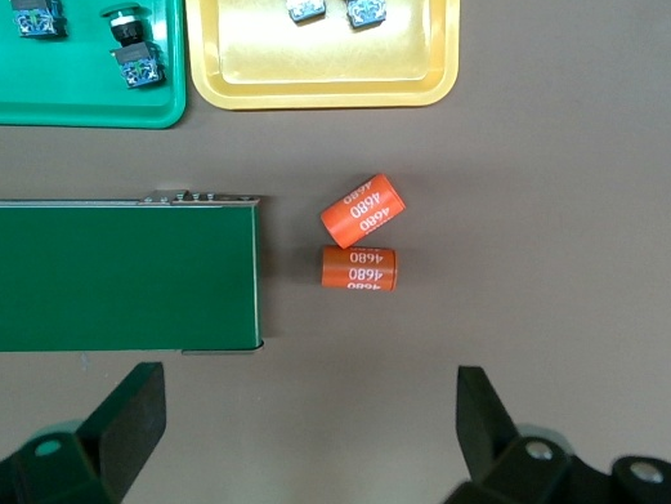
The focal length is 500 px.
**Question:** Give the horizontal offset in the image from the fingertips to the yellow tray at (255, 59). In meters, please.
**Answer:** Left: 0.082 meters

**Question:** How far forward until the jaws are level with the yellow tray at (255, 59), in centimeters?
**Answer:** 37.3 centimeters

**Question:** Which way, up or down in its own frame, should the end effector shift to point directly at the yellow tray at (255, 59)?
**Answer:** Up

